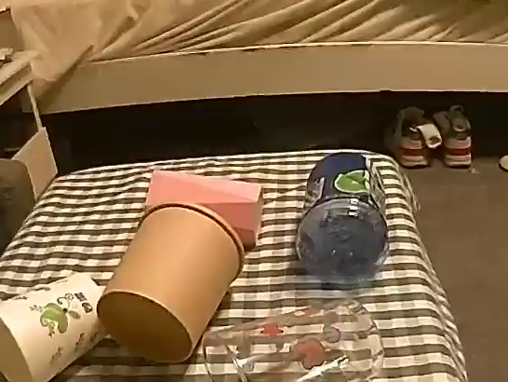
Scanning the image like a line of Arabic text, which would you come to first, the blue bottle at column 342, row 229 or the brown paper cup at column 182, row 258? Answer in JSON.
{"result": "the blue bottle"}

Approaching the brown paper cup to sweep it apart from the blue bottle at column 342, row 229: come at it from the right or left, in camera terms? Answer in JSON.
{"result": "right"}

